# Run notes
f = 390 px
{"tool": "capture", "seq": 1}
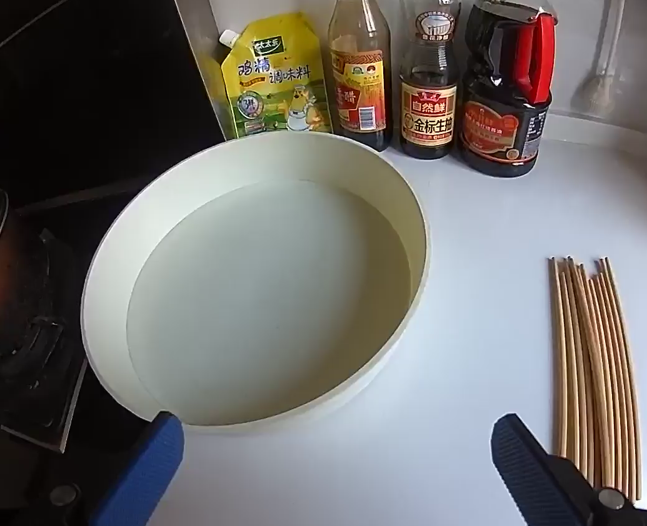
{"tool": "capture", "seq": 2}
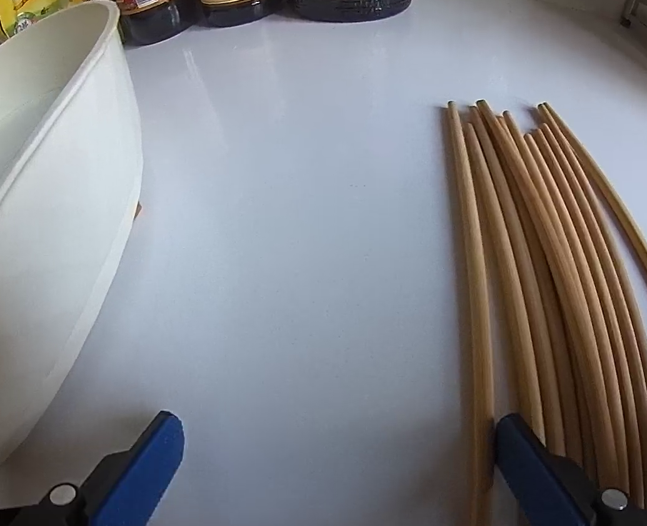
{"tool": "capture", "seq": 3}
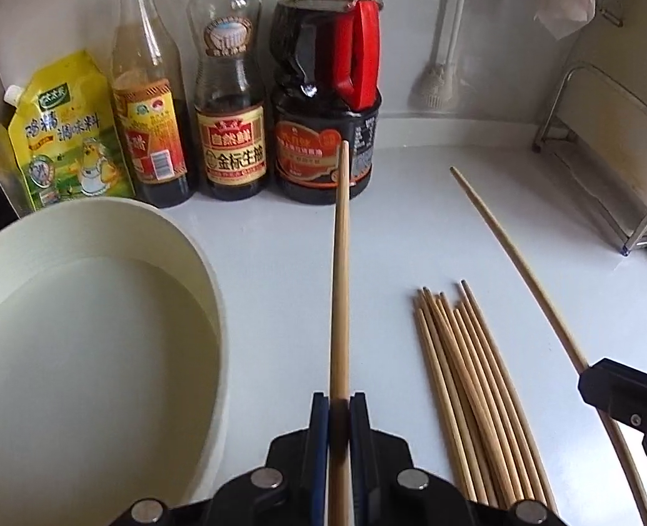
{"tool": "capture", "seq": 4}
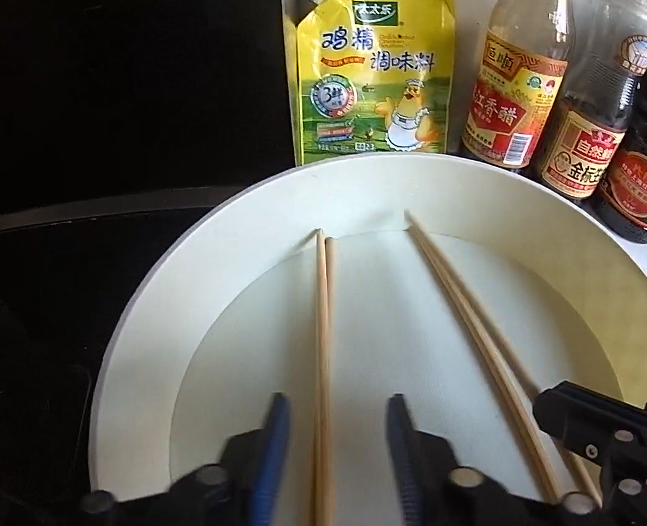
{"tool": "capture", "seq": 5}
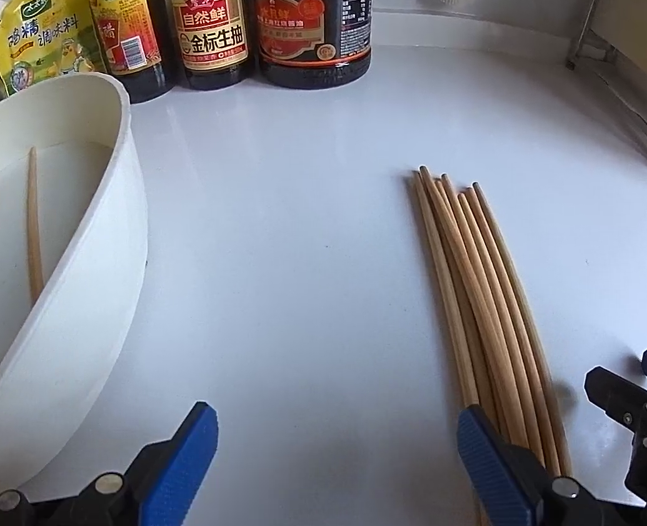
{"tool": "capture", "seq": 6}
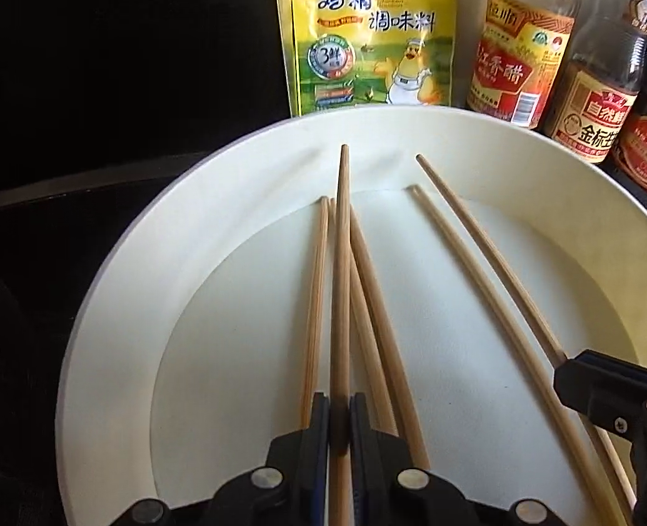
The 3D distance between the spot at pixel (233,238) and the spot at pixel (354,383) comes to 0.103m.
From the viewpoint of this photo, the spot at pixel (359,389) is 0.161m away.
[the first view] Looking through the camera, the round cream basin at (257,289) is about 0.328m away.
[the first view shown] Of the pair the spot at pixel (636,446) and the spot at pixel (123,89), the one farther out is the spot at pixel (123,89).
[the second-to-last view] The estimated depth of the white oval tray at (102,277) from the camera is 0.131m.
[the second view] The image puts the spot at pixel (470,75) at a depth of 0.203m.
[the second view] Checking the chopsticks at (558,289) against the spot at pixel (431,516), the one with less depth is the spot at pixel (431,516).
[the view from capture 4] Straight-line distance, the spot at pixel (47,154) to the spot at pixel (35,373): 0.203m.
